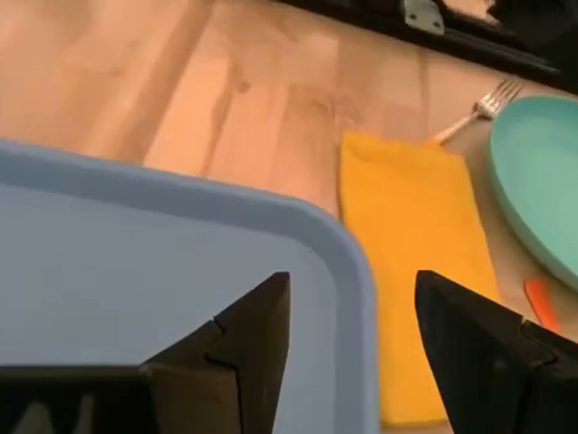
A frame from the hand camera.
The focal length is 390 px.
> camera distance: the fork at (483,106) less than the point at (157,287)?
No.
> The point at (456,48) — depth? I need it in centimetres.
45.2 centimetres.
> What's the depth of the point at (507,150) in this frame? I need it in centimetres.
36.7 centimetres.
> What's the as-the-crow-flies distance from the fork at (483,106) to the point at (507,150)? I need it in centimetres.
7.4 centimetres.
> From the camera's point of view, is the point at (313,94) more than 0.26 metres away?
Yes.
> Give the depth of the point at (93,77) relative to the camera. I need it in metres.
0.328 metres.
